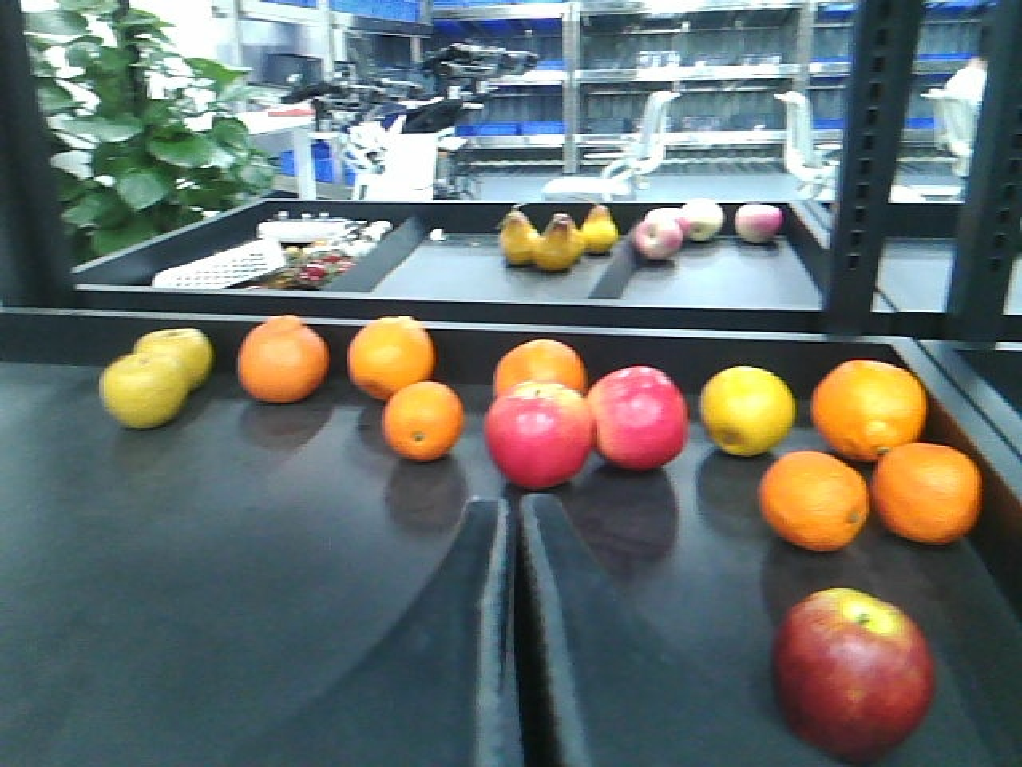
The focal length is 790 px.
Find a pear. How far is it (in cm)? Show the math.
Pixel: (601, 232)
Edge pixels: (592, 206), (605, 251)
Span in the image = √((605 − 592)² + (251 − 206)²) = 47 px
Real span ≈ 8.9 cm
Depth = focal length × real span ÷ span in the image = 790 × 8.9 ÷ 47 = 149.6 cm
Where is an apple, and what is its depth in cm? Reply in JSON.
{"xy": [853, 662], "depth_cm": 39.5}
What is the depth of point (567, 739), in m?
0.062
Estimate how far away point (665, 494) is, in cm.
68.5
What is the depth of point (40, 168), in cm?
103.3
